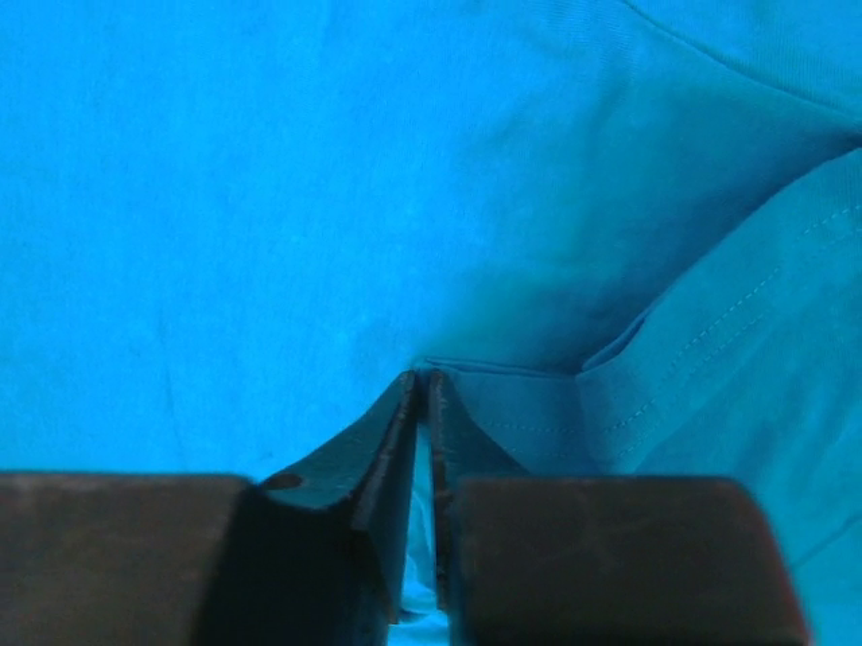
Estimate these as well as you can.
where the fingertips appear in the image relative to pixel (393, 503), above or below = above
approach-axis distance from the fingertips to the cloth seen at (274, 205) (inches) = 1.2
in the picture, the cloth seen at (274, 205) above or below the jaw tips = above
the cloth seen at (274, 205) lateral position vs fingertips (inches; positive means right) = -1.5
